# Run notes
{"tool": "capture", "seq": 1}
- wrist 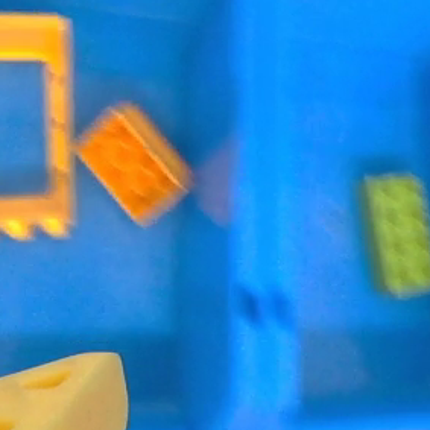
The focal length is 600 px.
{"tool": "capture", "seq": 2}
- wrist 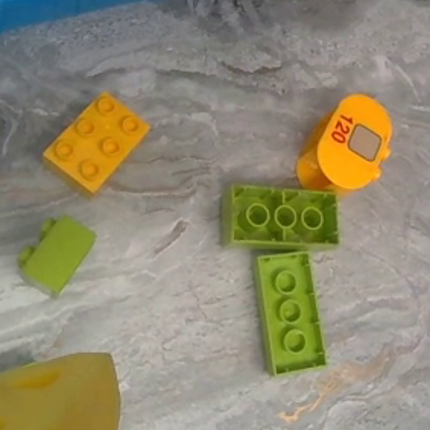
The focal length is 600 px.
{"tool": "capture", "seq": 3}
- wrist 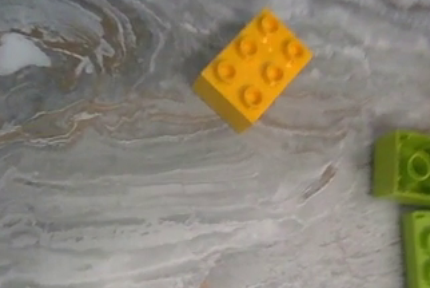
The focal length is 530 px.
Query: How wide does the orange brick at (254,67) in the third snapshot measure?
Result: 3.1 cm
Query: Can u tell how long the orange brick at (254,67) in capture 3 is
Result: 5.0 cm
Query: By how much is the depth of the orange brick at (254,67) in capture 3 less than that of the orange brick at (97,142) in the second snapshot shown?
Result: 7.2 cm
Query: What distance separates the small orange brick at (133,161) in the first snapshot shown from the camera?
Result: 28.7 cm
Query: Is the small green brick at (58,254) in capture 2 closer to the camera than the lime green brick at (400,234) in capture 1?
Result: yes
